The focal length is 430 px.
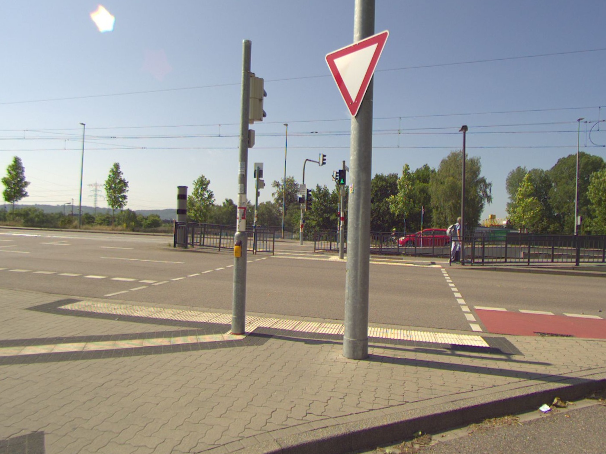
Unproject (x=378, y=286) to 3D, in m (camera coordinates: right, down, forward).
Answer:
(1.66, 1.23, 9.35)

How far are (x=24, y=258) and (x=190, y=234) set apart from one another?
6.29 metres

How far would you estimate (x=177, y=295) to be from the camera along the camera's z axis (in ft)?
24.3

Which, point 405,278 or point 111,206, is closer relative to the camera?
point 405,278

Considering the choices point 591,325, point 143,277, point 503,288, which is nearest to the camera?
point 591,325

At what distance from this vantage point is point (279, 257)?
14327mm

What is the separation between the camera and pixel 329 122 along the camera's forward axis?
14.6 ft

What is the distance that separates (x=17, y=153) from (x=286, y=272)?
180ft

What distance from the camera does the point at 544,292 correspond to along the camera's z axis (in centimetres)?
920

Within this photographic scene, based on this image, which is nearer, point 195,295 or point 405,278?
point 195,295

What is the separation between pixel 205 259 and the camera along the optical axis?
13053 millimetres

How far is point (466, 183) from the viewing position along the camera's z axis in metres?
67.7

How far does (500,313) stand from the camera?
7.11 m

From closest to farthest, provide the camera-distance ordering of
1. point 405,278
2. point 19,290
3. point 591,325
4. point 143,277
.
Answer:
point 591,325 → point 19,290 → point 143,277 → point 405,278

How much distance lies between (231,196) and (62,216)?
5448 cm

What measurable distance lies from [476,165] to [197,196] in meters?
44.0

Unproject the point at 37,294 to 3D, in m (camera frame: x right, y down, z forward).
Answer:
(-4.27, 1.04, 6.82)

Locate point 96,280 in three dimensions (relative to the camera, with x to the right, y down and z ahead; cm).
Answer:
(-414, 103, 848)

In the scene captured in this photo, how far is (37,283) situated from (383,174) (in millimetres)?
68959

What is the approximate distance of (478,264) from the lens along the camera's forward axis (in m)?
13.9

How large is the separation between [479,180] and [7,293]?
69.9 metres

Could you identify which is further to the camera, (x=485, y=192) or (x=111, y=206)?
(x=485, y=192)

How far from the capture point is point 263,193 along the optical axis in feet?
17.3
